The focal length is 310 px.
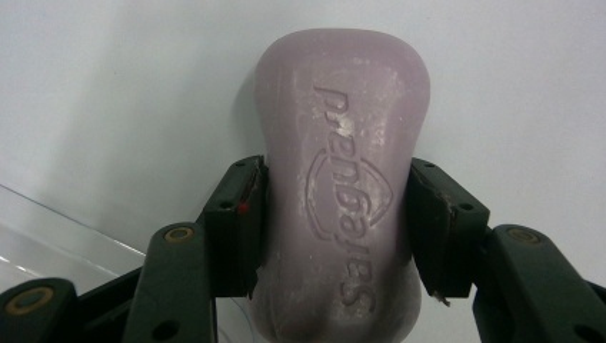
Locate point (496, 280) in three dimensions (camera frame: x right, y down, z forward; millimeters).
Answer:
(39, 22, 62)

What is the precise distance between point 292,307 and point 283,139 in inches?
1.60

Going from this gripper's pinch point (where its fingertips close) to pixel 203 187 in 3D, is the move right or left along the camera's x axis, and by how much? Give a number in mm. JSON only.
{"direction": "left", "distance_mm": 46}

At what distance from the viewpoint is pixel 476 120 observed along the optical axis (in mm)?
113

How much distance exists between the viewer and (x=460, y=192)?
0.245 feet

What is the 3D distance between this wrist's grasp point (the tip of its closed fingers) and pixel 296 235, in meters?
0.042

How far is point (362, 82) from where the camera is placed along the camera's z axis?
7.4 cm

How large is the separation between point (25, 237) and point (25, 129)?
0.040m

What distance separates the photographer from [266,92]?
0.263 feet

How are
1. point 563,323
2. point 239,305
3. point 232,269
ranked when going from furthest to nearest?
point 239,305 → point 232,269 → point 563,323

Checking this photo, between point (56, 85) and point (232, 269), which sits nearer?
point (232, 269)

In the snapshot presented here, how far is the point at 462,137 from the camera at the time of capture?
113 mm

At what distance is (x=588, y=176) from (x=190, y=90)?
0.149 meters

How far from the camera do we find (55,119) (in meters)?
0.113

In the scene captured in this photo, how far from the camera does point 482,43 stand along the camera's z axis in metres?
0.113

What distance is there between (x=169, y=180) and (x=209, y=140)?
2.1 centimetres

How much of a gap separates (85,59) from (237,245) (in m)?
0.097

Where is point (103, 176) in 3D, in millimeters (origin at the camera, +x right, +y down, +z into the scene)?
(-73, 2, 113)

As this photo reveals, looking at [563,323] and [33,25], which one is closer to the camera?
[563,323]

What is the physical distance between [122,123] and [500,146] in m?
0.139

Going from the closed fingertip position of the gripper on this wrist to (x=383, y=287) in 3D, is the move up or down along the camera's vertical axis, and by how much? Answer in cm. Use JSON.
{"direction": "down", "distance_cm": 2.0}

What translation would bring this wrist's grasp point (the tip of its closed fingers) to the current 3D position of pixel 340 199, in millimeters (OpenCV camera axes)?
(-1, -1, -41)

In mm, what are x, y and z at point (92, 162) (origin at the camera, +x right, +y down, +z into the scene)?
(-77, -4, 113)

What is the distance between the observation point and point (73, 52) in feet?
0.368

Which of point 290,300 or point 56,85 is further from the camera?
point 56,85

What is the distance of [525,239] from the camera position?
0.207ft

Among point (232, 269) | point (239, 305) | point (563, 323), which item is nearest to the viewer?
point (563, 323)
